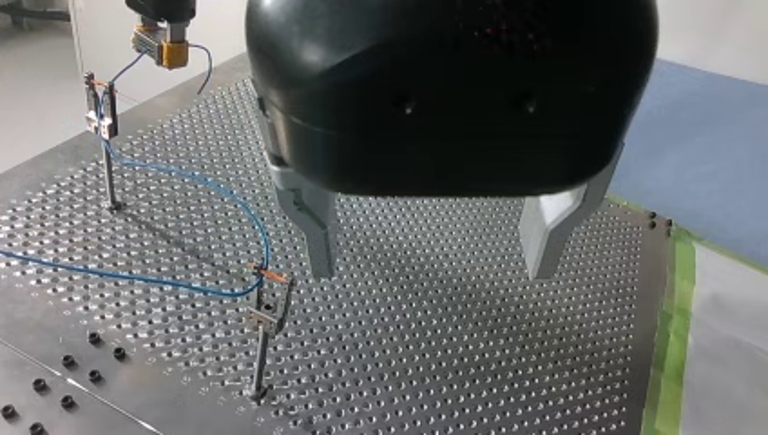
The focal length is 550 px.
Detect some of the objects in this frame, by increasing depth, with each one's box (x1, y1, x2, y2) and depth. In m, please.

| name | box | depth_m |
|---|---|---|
| metal clamp stand | [248, 279, 295, 402] | 0.446 |
| metal clamp stand | [85, 72, 125, 212] | 0.580 |

